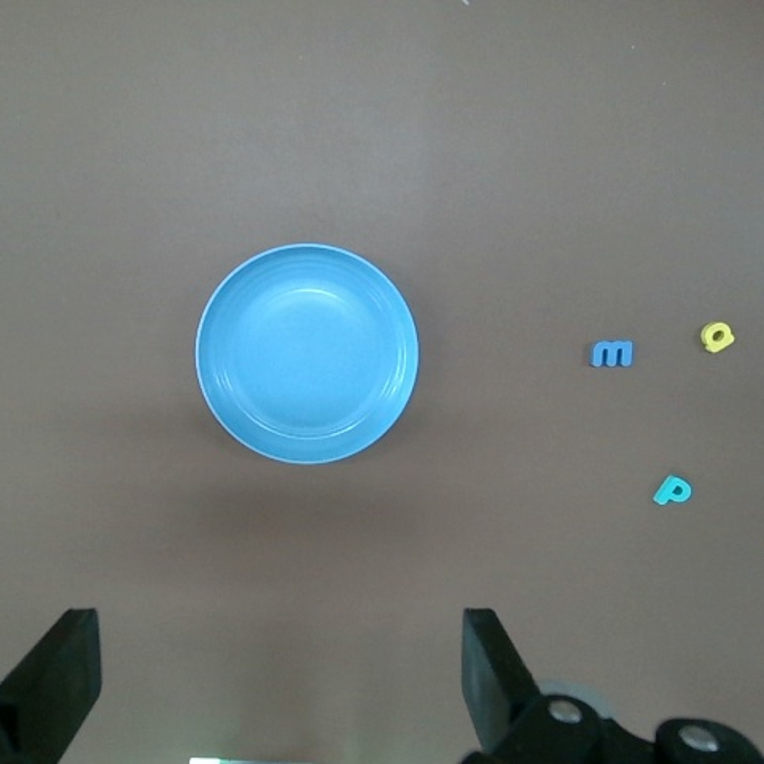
Q: What's the remaining forward stroke to the blue plate @ x=307, y=349 (cm)?
A: 40.4 centimeters
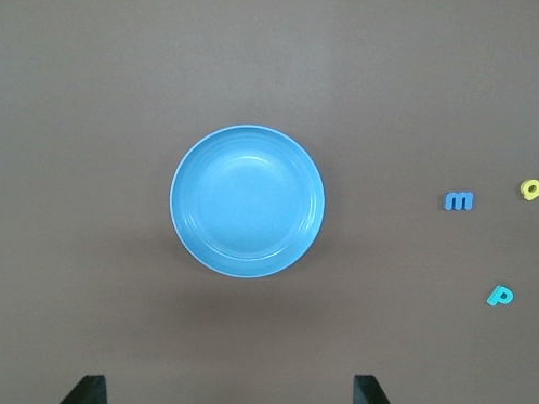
Q: What's the remaining forward stroke to the blue plate @ x=248, y=191 (cm)?
A: 39.2 centimeters
